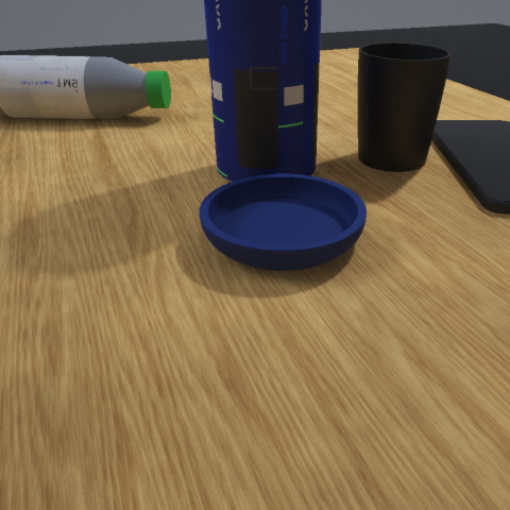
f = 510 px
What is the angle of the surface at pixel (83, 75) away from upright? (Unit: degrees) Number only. 37
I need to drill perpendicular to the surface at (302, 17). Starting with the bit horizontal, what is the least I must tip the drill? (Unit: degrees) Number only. 0
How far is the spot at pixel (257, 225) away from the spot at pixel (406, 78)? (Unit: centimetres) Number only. 13
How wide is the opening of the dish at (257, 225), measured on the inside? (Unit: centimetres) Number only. 8
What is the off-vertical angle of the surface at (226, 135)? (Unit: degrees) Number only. 0
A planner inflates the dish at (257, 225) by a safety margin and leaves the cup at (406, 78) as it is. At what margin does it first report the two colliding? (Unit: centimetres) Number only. 7
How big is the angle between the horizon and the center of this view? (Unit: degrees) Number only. 32
